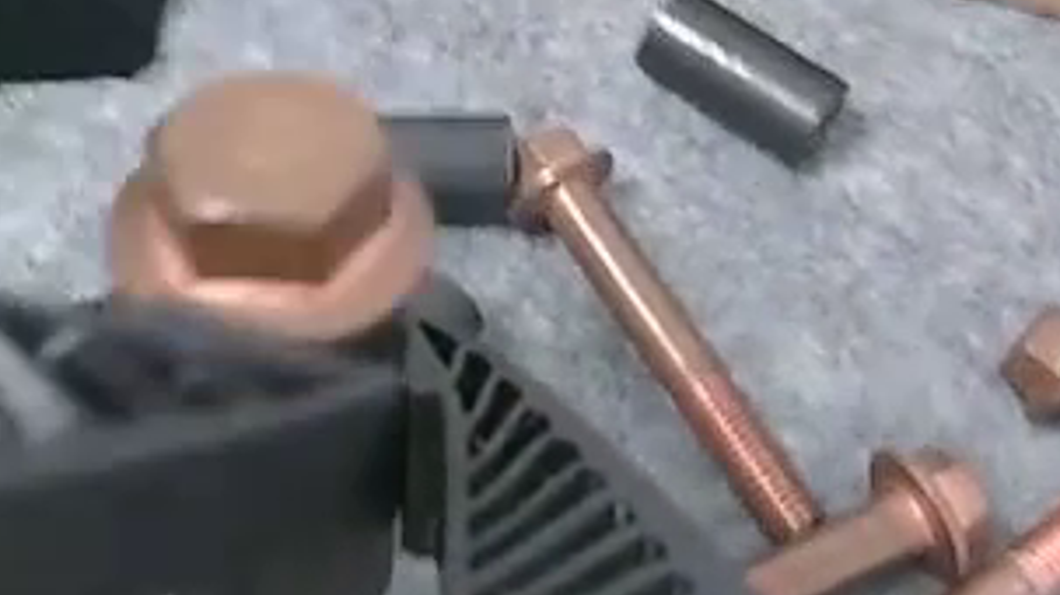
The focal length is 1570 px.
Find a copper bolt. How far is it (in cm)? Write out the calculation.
Pixel: (557, 183)
Edge pixels: (533, 138), (778, 542)
Size in the image = √((778 − 533)² + (542 − 138)²) = 472 px
Physical size ≈ 7.3 cm
Distance from the camera = focal length × physical size / size in the image = 1570 × 7.3 / 472 = 24.3 cm
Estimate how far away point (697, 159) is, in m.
0.281
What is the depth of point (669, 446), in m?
0.250
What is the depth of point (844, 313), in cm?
26.3
